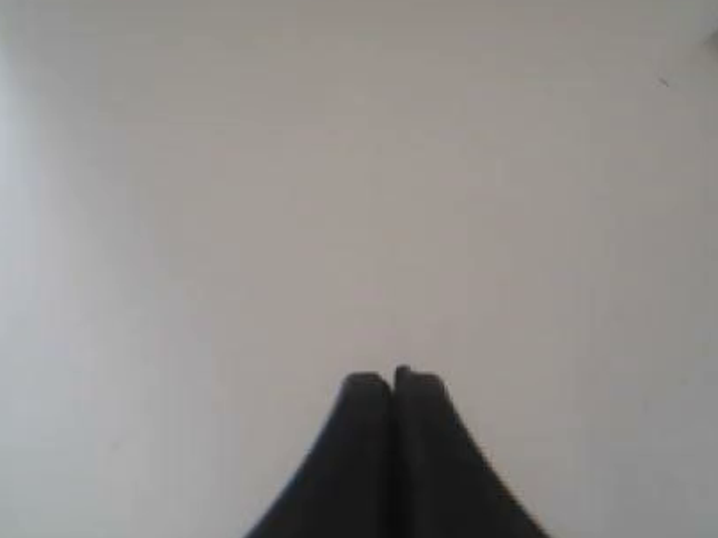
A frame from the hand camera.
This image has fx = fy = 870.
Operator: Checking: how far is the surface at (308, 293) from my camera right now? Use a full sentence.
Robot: Along the camera's viewing axis, the surface at (308, 293) is 31.5 cm out.
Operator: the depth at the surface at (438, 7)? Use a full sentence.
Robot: The camera's distance to the surface at (438, 7) comes out to 46.2 cm.
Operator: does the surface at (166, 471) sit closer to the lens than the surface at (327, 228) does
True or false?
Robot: True.
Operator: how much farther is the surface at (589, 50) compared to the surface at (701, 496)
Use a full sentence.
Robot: With the surface at (701, 496) set to zero depth, the surface at (589, 50) sits at 17.1 cm.
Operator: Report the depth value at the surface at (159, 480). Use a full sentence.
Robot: The distance from the camera to the surface at (159, 480) is 26.5 cm.
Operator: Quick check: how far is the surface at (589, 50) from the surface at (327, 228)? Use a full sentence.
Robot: The estimated distance from the surface at (327, 228) to the surface at (589, 50) is 16.6 cm.
